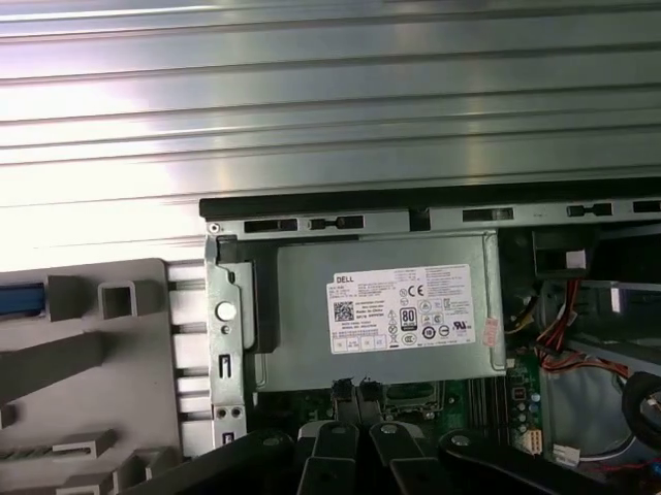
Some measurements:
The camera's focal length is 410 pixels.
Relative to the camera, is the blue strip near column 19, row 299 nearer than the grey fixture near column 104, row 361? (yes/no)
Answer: Yes
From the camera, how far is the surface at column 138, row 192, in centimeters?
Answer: 37.1
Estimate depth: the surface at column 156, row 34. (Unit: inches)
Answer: 14.9
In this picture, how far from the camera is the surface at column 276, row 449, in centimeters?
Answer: 10.4
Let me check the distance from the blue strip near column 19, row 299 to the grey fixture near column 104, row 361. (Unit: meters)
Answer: 0.092
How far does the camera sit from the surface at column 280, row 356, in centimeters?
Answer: 21.4
